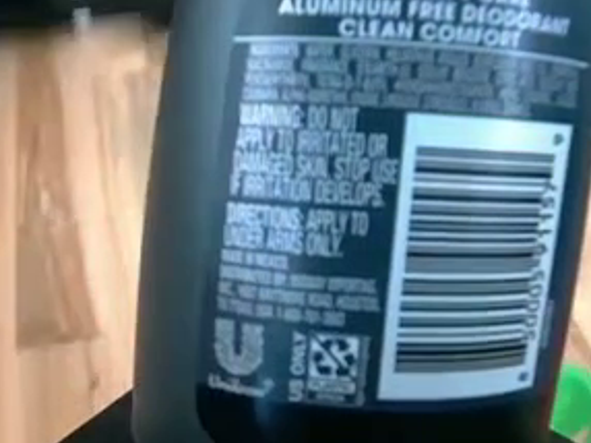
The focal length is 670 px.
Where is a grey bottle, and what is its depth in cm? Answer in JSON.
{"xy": [375, 187], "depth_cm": 5.6}
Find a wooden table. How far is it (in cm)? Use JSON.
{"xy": [54, 187], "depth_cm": 38.4}
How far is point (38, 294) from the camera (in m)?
0.335
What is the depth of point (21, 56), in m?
0.466
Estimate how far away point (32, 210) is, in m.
0.372
